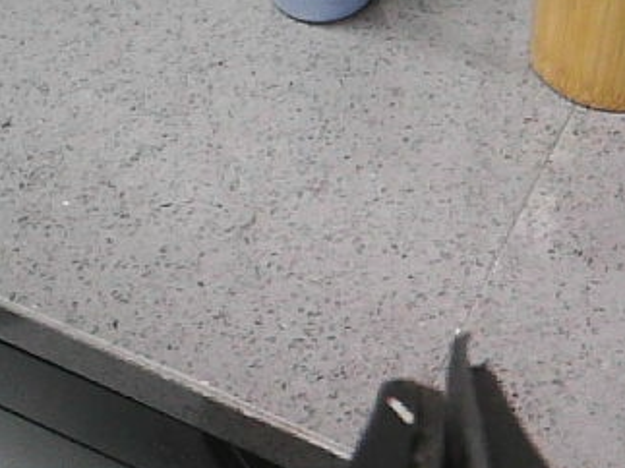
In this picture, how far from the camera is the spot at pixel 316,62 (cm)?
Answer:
Approx. 46.0 cm.
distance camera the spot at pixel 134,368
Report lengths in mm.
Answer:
Approx. 374 mm.
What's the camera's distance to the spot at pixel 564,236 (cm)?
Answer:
Approx. 38.3 cm.
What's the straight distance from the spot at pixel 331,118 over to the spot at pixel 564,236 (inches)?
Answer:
Approx. 4.8 in.
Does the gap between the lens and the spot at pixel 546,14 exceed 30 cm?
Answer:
Yes.
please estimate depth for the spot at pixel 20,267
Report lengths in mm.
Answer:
Approx. 401 mm.
